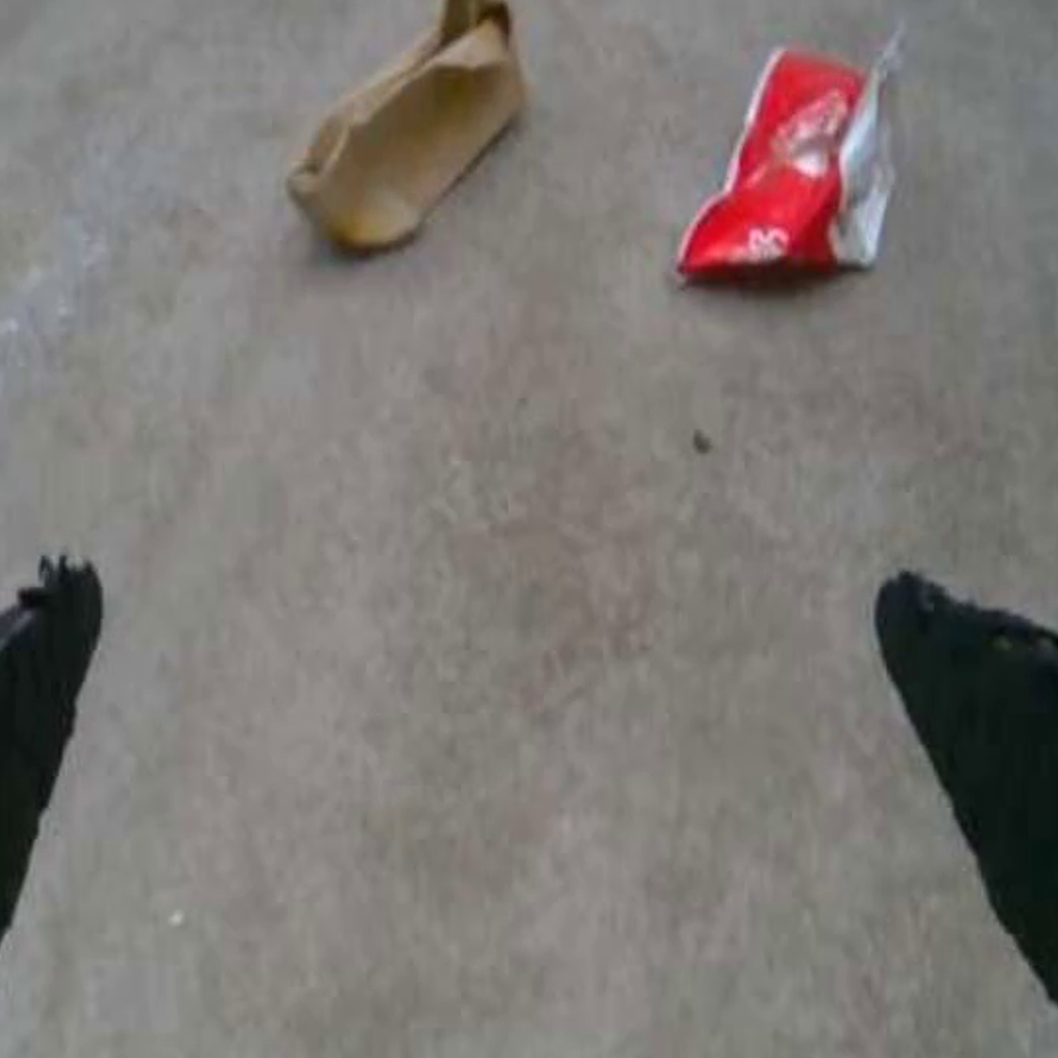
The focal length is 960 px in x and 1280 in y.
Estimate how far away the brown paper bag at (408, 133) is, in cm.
52.6
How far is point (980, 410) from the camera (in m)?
0.46
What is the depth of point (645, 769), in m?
0.37
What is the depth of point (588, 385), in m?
0.49
